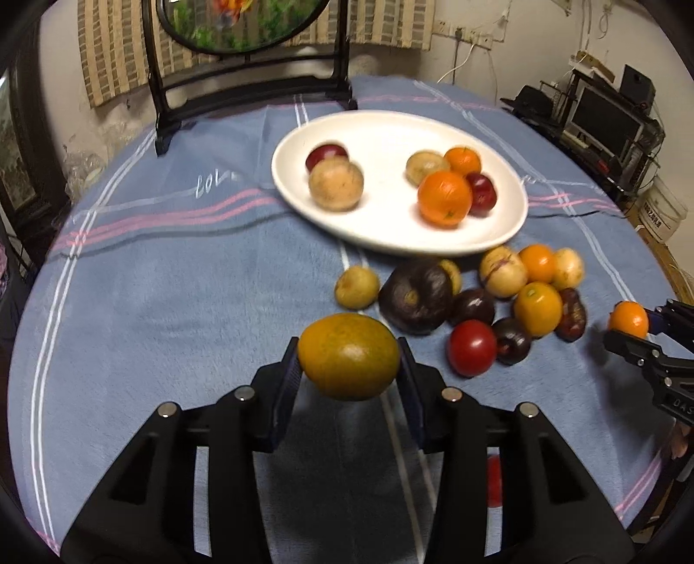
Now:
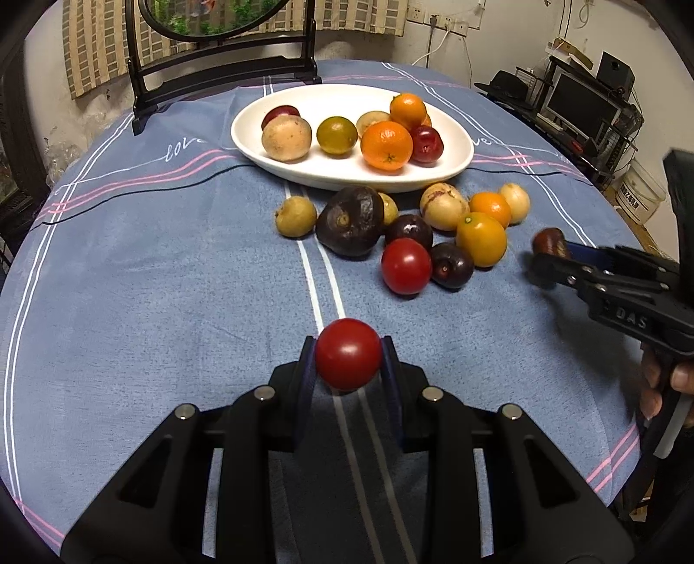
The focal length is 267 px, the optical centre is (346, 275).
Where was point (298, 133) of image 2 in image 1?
[350, 182]
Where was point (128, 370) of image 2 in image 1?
hidden
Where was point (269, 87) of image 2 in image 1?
[301, 108]
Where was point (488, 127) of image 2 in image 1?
[530, 161]
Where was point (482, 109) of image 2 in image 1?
[523, 139]
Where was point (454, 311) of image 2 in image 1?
[510, 387]
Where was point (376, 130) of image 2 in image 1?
[436, 182]
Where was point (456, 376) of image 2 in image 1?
hidden
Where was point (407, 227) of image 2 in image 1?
[472, 302]
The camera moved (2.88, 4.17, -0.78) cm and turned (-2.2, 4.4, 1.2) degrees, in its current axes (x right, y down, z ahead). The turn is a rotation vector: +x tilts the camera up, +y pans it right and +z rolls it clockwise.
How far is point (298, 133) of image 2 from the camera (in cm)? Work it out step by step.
Same point in image 1: (350, 182)
Lens distortion: too large to triangulate
Depth by eye ≈ 20.5 cm
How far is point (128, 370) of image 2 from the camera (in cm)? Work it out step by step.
Same point in image 1: hidden, so can't triangulate
Depth by eye ≈ 11.2 cm
